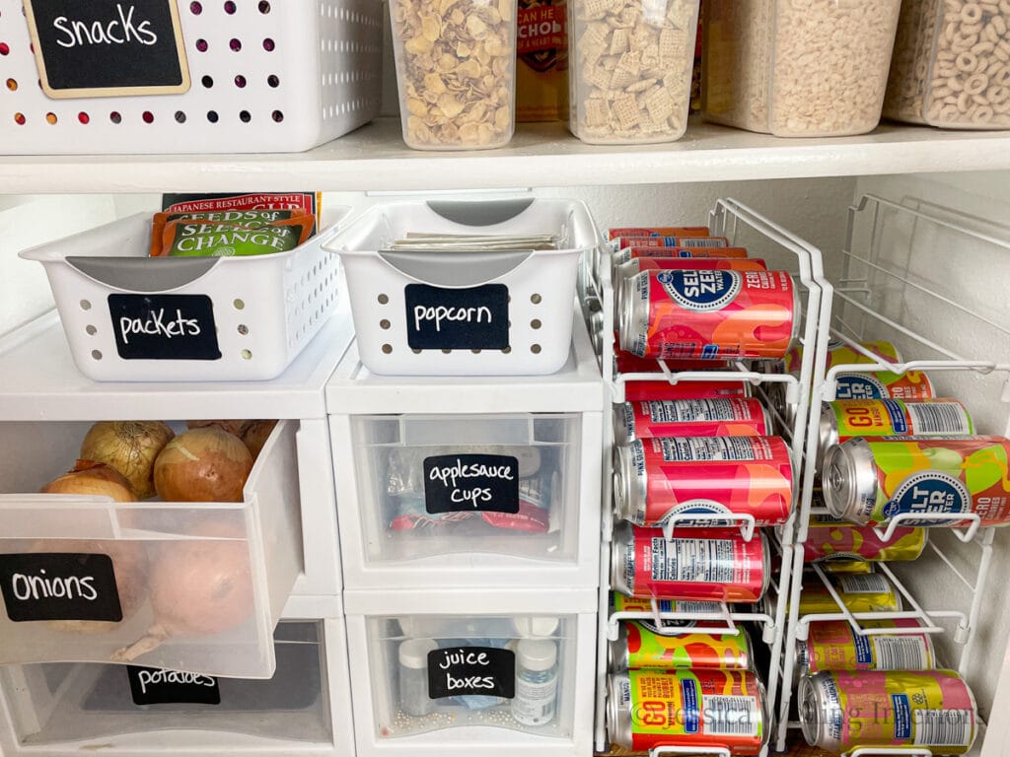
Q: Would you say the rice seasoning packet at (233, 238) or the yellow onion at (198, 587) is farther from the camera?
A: The rice seasoning packet.
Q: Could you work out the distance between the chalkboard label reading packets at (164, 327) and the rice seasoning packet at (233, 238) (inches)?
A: 4.2 in.
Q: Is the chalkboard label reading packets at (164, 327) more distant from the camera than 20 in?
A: Yes.
